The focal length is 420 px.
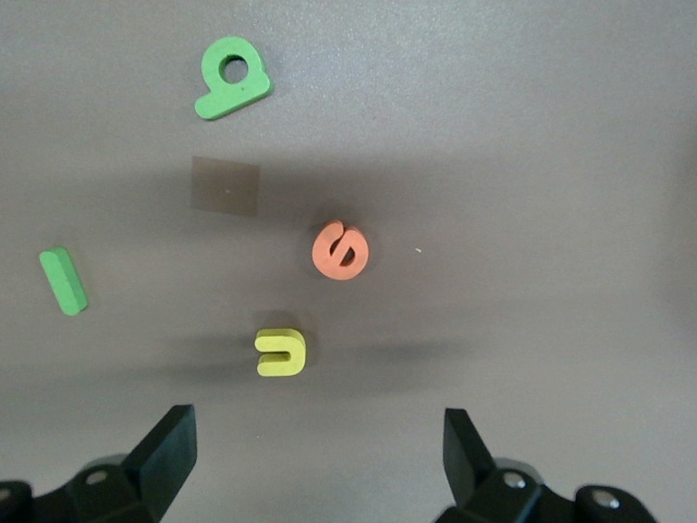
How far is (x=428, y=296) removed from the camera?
0.21m

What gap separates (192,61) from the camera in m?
0.17

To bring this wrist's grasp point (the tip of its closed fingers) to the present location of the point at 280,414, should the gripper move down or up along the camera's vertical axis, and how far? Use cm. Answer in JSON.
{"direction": "down", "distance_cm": 2.3}

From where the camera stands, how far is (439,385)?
0.23 metres

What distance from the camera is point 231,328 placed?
21.3 cm

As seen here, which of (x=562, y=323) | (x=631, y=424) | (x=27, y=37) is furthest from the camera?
(x=631, y=424)

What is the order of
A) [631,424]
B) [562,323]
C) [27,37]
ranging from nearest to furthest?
1. [27,37]
2. [562,323]
3. [631,424]

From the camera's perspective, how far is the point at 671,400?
9.05 inches

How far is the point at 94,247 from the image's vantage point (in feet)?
0.65

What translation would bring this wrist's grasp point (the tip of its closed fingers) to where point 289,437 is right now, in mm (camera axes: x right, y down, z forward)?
(-24, 38, 71)

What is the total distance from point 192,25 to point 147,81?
1.17 inches

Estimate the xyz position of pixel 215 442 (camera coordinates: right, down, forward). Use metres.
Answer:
(-0.076, 0.101, 0.235)

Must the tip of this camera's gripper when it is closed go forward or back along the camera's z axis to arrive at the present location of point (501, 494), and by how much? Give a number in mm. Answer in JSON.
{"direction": "back", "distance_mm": 65}

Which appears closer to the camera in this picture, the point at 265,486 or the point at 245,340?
the point at 245,340

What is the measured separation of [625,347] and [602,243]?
2.40 inches

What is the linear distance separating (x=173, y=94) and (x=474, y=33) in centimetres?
12.8

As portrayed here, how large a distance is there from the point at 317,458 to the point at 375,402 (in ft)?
0.16

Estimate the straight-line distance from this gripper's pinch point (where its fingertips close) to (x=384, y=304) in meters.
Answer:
0.07

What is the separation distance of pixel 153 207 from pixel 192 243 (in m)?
0.02

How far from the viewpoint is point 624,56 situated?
0.17m

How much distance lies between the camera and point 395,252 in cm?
20.1

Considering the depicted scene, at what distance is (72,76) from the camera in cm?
17.5

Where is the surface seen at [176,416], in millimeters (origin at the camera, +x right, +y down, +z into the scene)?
(-57, 50, 137)

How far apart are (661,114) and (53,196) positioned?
0.27 meters

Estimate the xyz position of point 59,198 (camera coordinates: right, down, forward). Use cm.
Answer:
(-13.3, -2.9, 19.1)

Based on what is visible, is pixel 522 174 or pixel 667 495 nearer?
pixel 522 174
